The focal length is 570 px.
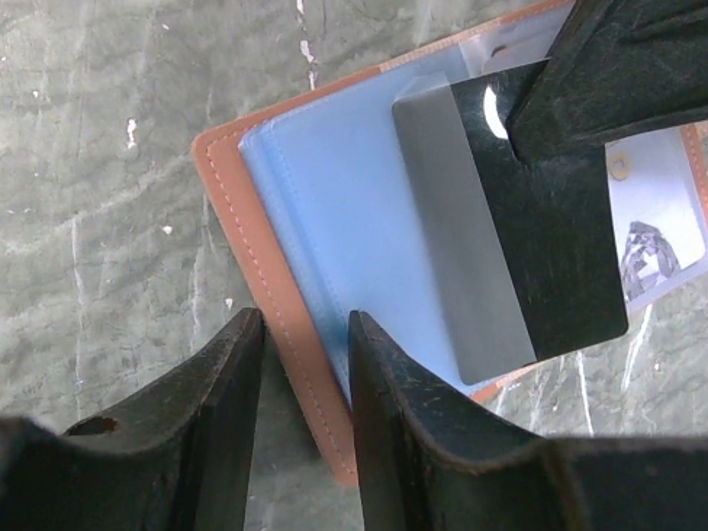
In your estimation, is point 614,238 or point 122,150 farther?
point 614,238

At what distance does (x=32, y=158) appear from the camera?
0.13 metres

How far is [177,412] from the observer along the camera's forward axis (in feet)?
0.26

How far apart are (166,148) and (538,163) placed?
99mm

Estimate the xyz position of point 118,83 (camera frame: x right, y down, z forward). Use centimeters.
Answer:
(-5.8, -4.5, 13.5)

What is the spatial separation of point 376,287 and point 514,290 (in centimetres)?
4.1

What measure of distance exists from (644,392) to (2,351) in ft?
0.66

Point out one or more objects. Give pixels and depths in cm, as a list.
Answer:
- thin grey credit card (464,245): 16.1 cm

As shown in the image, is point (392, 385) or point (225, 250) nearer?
point (392, 385)

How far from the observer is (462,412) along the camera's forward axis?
0.268ft

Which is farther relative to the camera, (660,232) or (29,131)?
(660,232)

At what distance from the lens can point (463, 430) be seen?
0.240 feet

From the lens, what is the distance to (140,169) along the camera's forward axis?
13.8 centimetres

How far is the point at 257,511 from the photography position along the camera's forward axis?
15.7 centimetres

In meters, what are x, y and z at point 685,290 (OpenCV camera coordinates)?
(0.117, 0.009, 0.210)

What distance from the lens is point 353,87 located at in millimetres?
149

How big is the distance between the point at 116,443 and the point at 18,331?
85 millimetres

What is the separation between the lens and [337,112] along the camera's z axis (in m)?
0.15
